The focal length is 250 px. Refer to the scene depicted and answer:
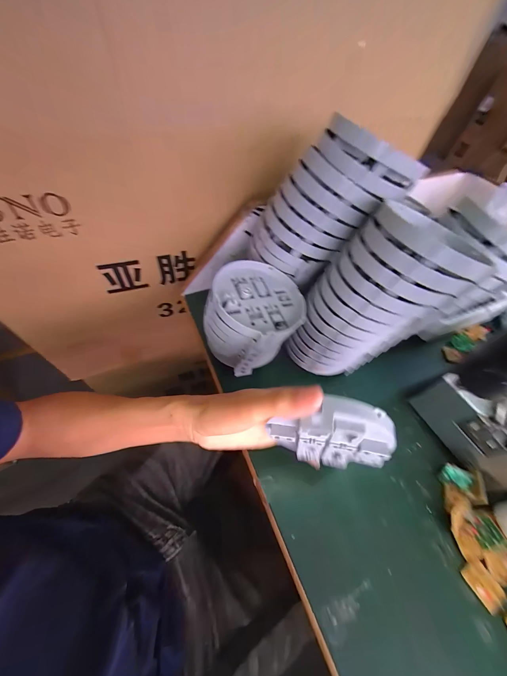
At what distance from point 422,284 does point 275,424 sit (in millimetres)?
168

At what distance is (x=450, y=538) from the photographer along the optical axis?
0.264 metres

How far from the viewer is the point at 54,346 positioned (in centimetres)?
47.3

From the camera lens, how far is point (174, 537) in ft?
1.296

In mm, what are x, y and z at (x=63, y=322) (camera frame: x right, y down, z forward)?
(-329, -27, 434)

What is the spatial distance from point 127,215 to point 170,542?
21.46 inches

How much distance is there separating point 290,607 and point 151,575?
0.217 metres

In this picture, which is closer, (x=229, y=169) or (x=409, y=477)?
(x=409, y=477)

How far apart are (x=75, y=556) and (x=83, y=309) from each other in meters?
0.341

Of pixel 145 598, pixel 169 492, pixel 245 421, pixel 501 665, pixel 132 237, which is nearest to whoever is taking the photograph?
pixel 245 421

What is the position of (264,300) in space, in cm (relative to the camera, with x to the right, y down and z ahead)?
(1.3, -4.4, 28.9)

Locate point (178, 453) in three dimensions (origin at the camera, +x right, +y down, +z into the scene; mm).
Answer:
(-143, 222, 481)

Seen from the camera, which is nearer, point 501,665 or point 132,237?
point 501,665

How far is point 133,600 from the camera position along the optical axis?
1.021 feet

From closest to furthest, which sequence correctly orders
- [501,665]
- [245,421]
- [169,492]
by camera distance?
[245,421]
[501,665]
[169,492]

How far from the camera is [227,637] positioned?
0.349 m

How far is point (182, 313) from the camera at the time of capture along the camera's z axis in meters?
0.529

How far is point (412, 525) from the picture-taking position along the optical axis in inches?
10.85

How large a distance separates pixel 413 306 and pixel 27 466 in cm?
123.3

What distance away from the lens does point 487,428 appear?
0.261 meters

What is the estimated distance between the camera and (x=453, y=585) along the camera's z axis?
0.245 m

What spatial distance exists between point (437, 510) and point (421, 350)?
0.695ft

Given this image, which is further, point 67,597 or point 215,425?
point 67,597
